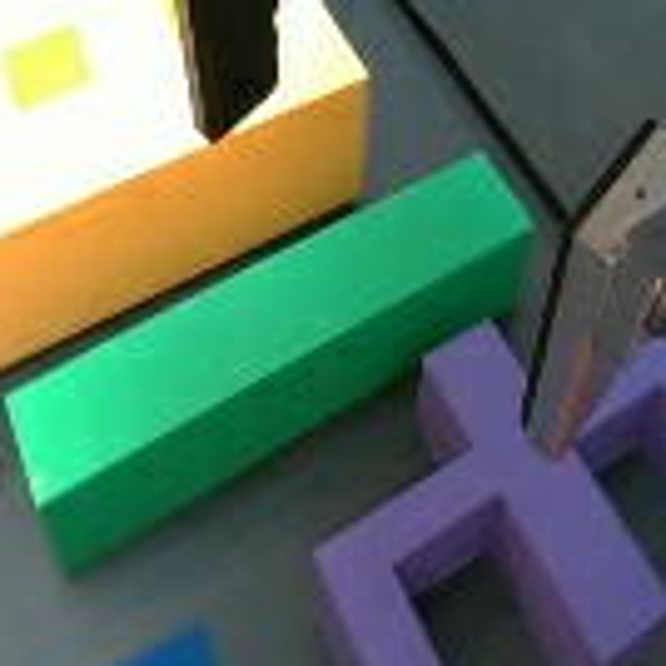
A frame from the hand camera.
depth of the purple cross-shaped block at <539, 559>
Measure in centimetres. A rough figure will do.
~25 centimetres
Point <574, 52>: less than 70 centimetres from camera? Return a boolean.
True
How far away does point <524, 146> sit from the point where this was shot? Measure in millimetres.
~368 millimetres
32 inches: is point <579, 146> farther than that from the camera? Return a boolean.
False
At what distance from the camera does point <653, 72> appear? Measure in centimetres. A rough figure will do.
~33 centimetres
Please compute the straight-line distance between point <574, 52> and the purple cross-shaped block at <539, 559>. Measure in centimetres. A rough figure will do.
~19 centimetres
